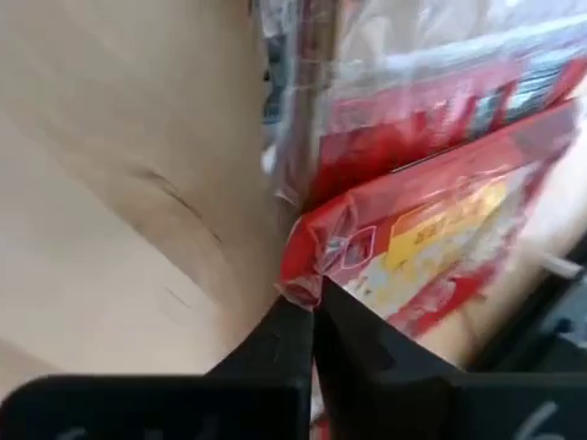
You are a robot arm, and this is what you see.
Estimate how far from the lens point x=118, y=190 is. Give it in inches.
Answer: 3.8
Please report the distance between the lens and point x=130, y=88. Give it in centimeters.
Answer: 8.9
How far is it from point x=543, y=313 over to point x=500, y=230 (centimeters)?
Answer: 11.7
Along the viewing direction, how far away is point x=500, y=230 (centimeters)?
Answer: 20.1
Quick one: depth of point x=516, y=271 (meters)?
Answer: 0.263
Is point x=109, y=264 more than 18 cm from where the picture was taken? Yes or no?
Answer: No.
